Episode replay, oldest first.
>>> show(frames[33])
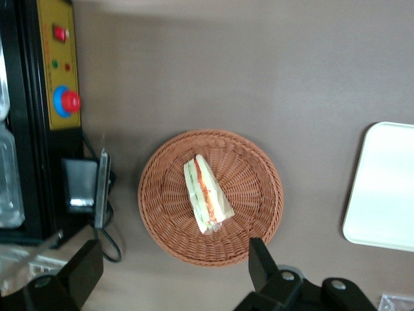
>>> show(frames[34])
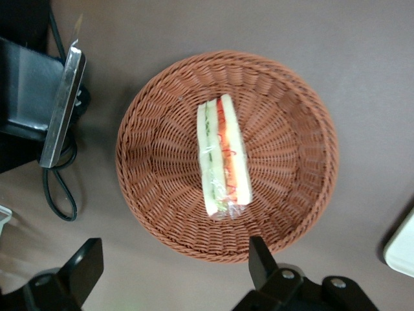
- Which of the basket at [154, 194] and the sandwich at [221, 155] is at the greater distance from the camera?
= basket
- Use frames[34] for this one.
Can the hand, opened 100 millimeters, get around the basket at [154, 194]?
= no
